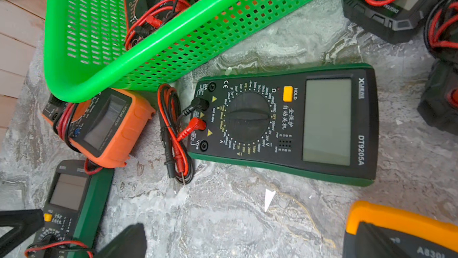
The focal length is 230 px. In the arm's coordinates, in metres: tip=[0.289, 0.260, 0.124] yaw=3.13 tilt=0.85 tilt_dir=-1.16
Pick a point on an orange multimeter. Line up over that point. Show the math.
Orange multimeter: at (435, 244)
Where the gripper would land: (310, 209)
Offset right in the picture: about 0.078 m
Offset up in the picture: about -0.011 m
Picture right, in the arm's axes = (cos(yaw), sin(yaw)) = (cos(3.13), sin(3.13)) = (-1.000, 0.012)
Picture up, in the arm's axes = (-sin(yaw), cos(yaw)) = (-0.012, -1.000)
Move = offset right * picture right + offset up * picture up = 0.078 * (-1.000, 0.012) + (-0.011) * (-0.012, -1.000) = (-0.078, 0.012) m
New position = tip + move = (0.289, 0.260) + (-0.078, 0.012) = (0.211, 0.272) m
Distance to move = sqrt((-0.078)^2 + 0.012^2) = 0.079 m
Lined up before the move (within 0.02 m)? 0.079 >= 0.02, so no
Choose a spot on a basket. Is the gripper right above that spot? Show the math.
Basket: at (88, 63)
Where the gripper would land: (310, 209)
Offset right in the picture: about -0.230 m
Offset up in the picture: about 0.139 m
Picture right, in the arm's axes = (cos(yaw), sin(yaw)) = (cos(3.13), sin(3.13)) = (-1.000, 0.012)
Picture up, in the arm's axes = (-sin(yaw), cos(yaw)) = (-0.012, -1.000)
Move = offset right * picture right + offset up * picture up = -0.230 * (-1.000, 0.012) + 0.139 * (-0.012, -1.000) = (0.228, -0.142) m
New position = tip + move = (0.289, 0.260) + (0.228, -0.142) = (0.517, 0.118) m
Distance to move = sqrt(0.228^2 + (-0.142)^2) = 0.269 m
Lined up (within 0.02 m)? 0.269 >= 0.02, so no
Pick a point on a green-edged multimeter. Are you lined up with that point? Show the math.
Green-edged multimeter: at (295, 123)
Where the gripper would land: (310, 209)
Offset right in the picture: about -0.003 m
Offset up in the picture: about 0.065 m
Picture right, in the arm's axes = (cos(yaw), sin(yaw)) = (cos(3.13), sin(3.13)) = (-1.000, 0.012)
Picture up, in the arm's axes = (-sin(yaw), cos(yaw)) = (-0.012, -1.000)
Move = offset right * picture right + offset up * picture up = -0.003 * (-1.000, 0.012) + 0.065 * (-0.012, -1.000) = (0.002, -0.065) m
New position = tip + move = (0.289, 0.260) + (0.002, -0.065) = (0.291, 0.195) m
Distance to move = sqrt(0.002^2 + (-0.065)^2) = 0.065 m
Lined up (within 0.02 m)? 0.065 >= 0.02, so no
